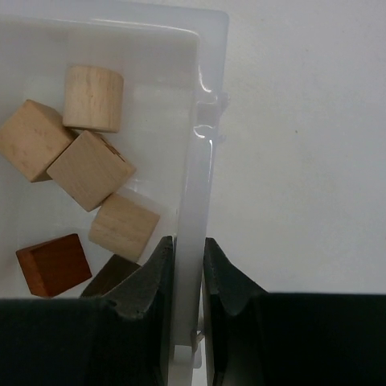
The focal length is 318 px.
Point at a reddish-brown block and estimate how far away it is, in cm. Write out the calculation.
Pixel: (53, 263)
Edge pixels: (46, 241), (63, 292)
Size in pixels = √((63 - 46)² + (292 - 241)²) = 54 px
Real size ≈ 3.2 cm
Depth = focal length × real size / size in pixels = 318 × 3.2 / 54 = 18.8 cm
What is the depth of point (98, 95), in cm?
17.2
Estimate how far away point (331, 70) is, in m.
0.236
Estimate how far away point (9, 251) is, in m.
0.198
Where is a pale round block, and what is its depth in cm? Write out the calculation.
Pixel: (93, 98)
Edge pixels: (90, 129), (96, 66)
Size in pixels = √((96 - 90)² + (129 - 66)²) = 63 px
Real size ≈ 3.4 cm
Depth = focal length × real size / size in pixels = 318 × 3.4 / 63 = 17.2 cm
